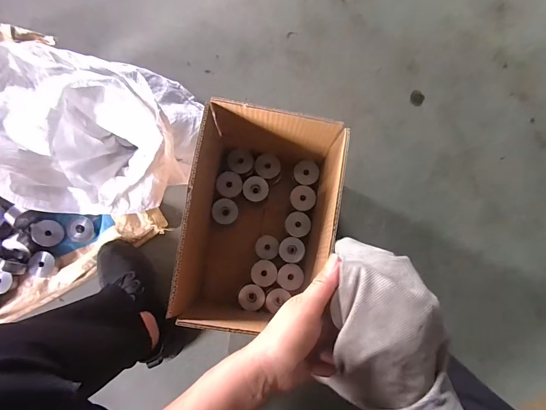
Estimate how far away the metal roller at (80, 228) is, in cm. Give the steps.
Edge pixels: (65, 228), (94, 228)
Real span ≈ 5.6 cm
Span in pixels = 94 − 65 = 29 px
Focal length ≈ 330 px
Distance = focal length × real span / span in pixels = 330 × 5.6 / 29 = 63.7 cm
